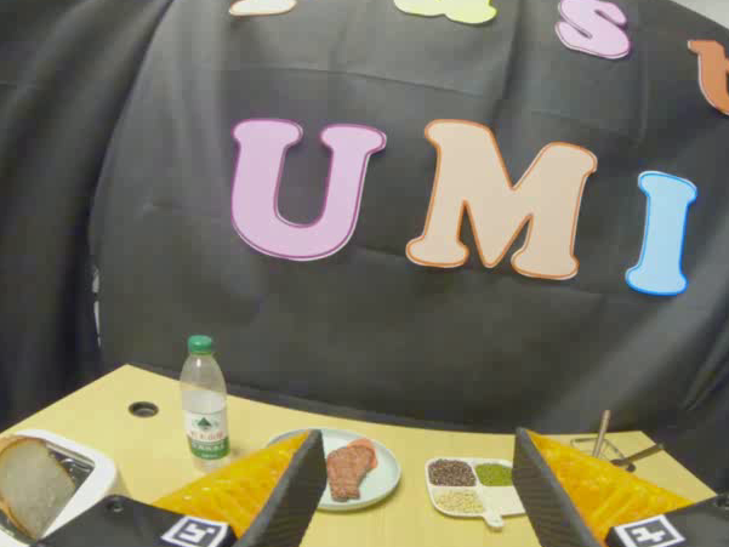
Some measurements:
Distance of the spot at pixel (371, 52) from the lens?
A) 35.6 centimeters
B) 148.5 centimeters
C) 72.7 centimeters
C
What's the depth to the spot at pixel (443, 266)?
A) 20.3 centimeters
B) 76.6 centimeters
C) 39.4 centimeters
D) 148.8 centimeters
B
So how far away from us is the spot at pixel (294, 300) in this picture?
A) 80.5 centimeters
B) 56.5 centimeters
A
Distance of the spot at pixel (453, 22) from the lens?
A) 114.3 centimeters
B) 70.5 centimeters
C) 43.5 centimeters
B
For this image, determine the depth of the spot at pixel (553, 381).
A) 268.1 centimeters
B) 116.3 centimeters
C) 76.6 centimeters
D) 176.6 centimeters
C
Depth of the spot at pixel (159, 114) from the viewer?
A) 76.8 centimeters
B) 132.2 centimeters
A
